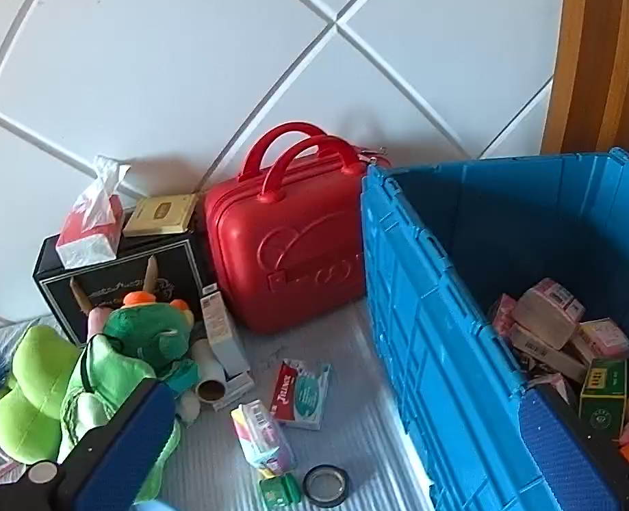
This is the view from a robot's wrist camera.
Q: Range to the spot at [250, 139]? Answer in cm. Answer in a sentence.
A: The camera's distance to the spot at [250, 139] comes out to 68.1 cm.
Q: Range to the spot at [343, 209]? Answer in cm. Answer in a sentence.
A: The camera's distance to the spot at [343, 209] comes out to 59.2 cm.
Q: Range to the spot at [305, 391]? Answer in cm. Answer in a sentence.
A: The camera's distance to the spot at [305, 391] comes out to 56.9 cm.
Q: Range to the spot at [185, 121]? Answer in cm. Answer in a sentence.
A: The camera's distance to the spot at [185, 121] comes out to 62.9 cm.
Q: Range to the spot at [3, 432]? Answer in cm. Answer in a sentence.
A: The camera's distance to the spot at [3, 432] comes out to 41.8 cm.
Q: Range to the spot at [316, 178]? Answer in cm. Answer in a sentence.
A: The camera's distance to the spot at [316, 178] comes out to 59.6 cm.
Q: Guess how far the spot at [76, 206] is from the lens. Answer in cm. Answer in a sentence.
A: From the lens, the spot at [76, 206] is about 58.7 cm away.
